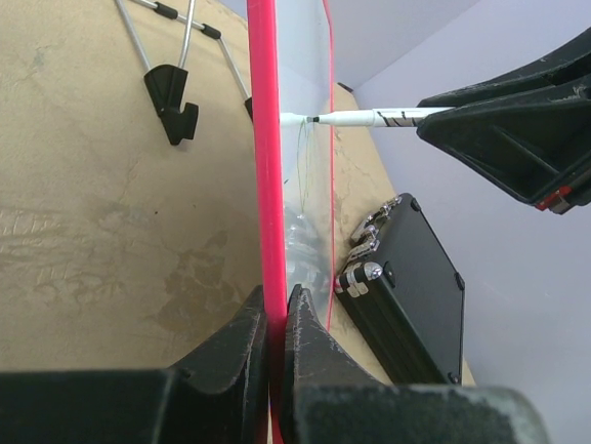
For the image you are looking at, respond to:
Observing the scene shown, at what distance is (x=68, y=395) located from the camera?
3.3cm

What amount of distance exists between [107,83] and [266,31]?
0.29 meters

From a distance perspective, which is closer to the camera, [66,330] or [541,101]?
[541,101]

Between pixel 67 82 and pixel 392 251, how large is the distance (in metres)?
0.38

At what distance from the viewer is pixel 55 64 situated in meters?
0.30

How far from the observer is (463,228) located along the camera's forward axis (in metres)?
0.79

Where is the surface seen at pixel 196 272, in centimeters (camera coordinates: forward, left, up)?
(31.5, 7.8, -4.0)

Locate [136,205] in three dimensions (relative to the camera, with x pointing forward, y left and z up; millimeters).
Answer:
(299, 118, 12)

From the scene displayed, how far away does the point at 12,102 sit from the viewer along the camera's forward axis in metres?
0.26

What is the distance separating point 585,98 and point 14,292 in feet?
0.99

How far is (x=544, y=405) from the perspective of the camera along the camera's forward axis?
0.69 metres

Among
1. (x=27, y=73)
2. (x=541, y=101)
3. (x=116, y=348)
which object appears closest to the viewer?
(x=541, y=101)

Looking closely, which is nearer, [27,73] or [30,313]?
[30,313]

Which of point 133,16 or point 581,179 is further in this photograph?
point 133,16

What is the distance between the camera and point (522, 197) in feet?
0.72

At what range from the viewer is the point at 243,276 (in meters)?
0.36

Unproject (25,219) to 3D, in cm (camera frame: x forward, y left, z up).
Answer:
(23.2, 15.7, 0.1)

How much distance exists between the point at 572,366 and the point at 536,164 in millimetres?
643

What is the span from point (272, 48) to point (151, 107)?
300 millimetres

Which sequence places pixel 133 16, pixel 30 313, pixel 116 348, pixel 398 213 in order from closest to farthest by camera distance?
pixel 30 313 < pixel 116 348 < pixel 133 16 < pixel 398 213

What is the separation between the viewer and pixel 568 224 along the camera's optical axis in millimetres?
685

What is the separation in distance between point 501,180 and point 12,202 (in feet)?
0.91

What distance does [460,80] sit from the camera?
2.666 ft
